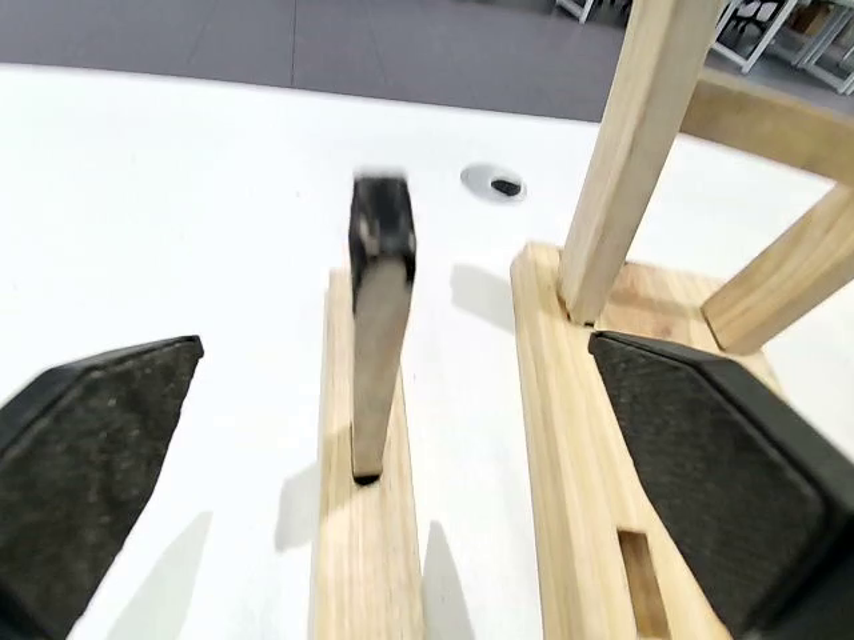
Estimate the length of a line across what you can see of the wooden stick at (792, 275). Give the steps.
True size ≈ 3.8 cm
Opposite edges: (767, 246), (817, 303)
Size in the image = sqrt((817 - 767)^2 + (303 - 246)^2) = 76 px
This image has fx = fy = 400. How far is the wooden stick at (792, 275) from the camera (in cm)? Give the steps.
Distance from the camera = focal length * true size / size in the image = 400 * 3.8 / 76 = 20.0 cm
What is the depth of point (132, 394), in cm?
7.3
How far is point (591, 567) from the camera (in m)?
0.150
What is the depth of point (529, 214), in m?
0.335
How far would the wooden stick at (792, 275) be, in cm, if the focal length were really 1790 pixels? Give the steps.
Distance from the camera = focal length * true size / size in the image = 1790 * 3.8 / 76 = 89.5 cm
